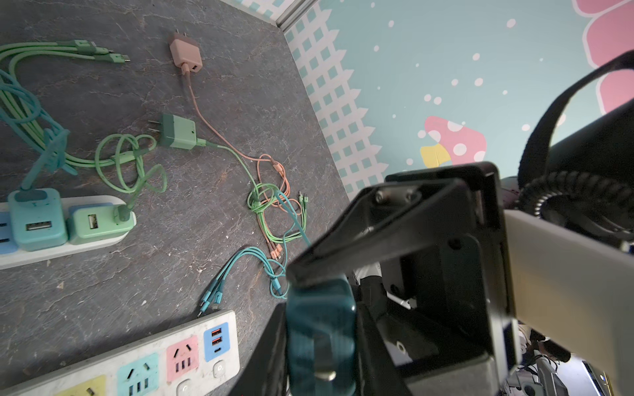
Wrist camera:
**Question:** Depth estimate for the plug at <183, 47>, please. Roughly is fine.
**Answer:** 38 centimeters from the camera.

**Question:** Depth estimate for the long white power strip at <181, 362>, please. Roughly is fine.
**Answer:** 26 centimeters from the camera.

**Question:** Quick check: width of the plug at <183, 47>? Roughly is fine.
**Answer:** Roughly 5 centimeters.

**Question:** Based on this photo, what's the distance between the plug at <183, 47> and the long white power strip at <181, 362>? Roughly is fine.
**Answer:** Around 44 centimeters, point to point.

